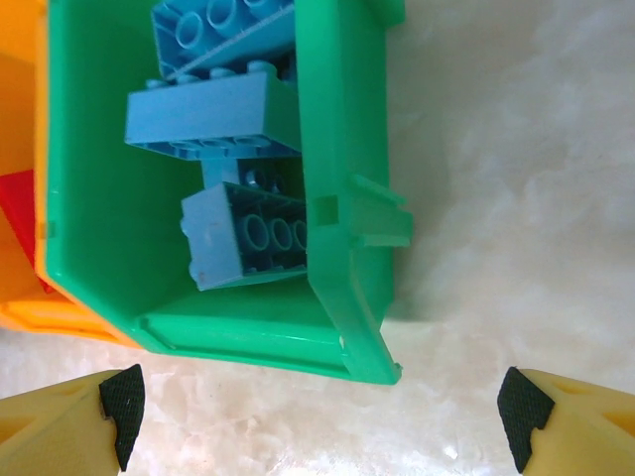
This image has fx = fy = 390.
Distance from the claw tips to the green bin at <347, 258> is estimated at 1.3 in.
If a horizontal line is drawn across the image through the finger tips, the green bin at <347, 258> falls above it.
